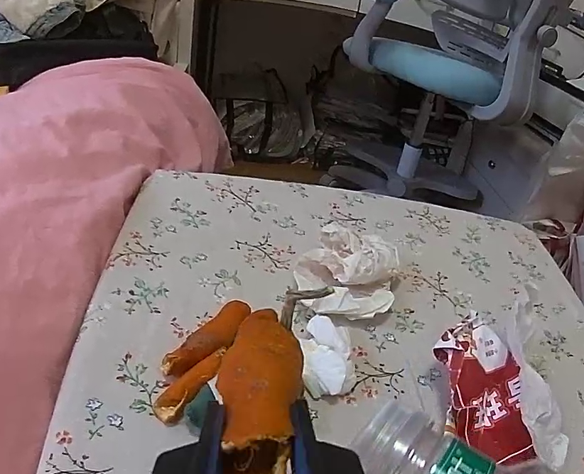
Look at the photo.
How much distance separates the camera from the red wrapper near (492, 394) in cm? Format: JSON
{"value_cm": 27.4}
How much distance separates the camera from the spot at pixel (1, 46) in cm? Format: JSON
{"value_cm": 61.1}
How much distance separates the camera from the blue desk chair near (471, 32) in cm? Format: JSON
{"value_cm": 77.3}
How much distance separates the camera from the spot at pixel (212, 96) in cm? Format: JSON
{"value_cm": 141.0}
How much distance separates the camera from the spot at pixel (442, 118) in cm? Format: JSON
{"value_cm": 150.4}
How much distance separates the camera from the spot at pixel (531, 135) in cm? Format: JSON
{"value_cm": 102.2}
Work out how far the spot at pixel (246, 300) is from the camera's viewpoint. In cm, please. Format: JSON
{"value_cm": 33.0}
